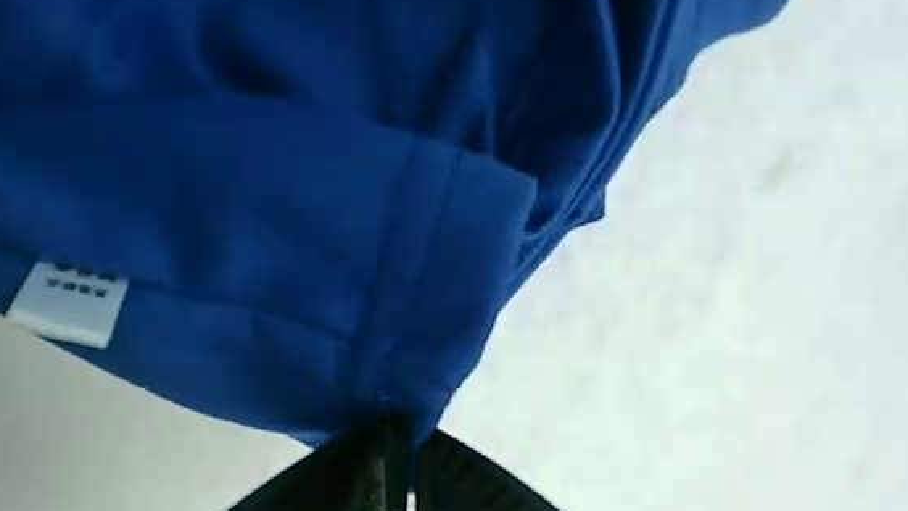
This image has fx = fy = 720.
Moving the blue shirt at pixel (326, 152) over to the small white tag requires a horizontal shift in the frame to the left.
Sliding the small white tag over to the blue shirt at pixel (326, 152) would move it in the image in this vertical direction: up.
